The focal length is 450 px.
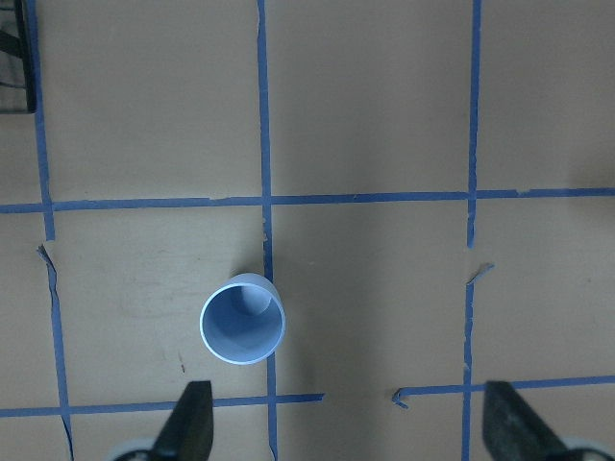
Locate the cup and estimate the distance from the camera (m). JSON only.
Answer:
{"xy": [242, 324], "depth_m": 0.498}

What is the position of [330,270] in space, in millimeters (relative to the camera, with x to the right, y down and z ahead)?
(23, 45, 520)

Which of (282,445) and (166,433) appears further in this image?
(282,445)

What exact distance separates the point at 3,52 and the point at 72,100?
0.252 feet

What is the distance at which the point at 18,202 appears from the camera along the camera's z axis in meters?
0.485

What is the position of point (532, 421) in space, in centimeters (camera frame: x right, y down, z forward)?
(5.9, 5.0, 11.8)

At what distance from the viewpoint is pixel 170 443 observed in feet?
0.363

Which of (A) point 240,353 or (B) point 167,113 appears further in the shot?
(B) point 167,113

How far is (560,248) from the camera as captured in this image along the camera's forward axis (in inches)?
21.14

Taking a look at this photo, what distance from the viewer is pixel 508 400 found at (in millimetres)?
130

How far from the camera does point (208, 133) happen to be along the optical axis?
49.2 centimetres

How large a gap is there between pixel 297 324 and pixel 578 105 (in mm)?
416

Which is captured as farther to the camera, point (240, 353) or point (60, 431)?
point (60, 431)

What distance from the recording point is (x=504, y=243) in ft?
1.742

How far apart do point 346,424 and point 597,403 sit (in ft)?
1.058

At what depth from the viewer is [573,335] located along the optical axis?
1.809 ft

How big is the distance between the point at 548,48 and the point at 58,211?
581 mm

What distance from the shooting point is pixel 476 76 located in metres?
0.506
